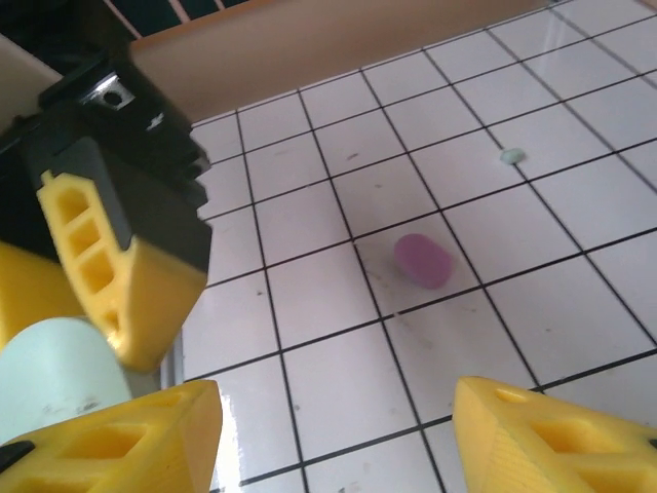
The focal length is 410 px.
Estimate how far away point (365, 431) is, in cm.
32.9
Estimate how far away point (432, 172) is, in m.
0.472
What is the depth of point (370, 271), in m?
0.414
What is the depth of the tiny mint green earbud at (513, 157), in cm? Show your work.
Real size ≈ 2.9 cm
Endpoints: (500, 157), (526, 157)
Size in pixels = 526 - 500 = 26 px
Distance from the camera = focal length · real size / size in pixels = 410 · 2.9 / 26 = 45.7 cm
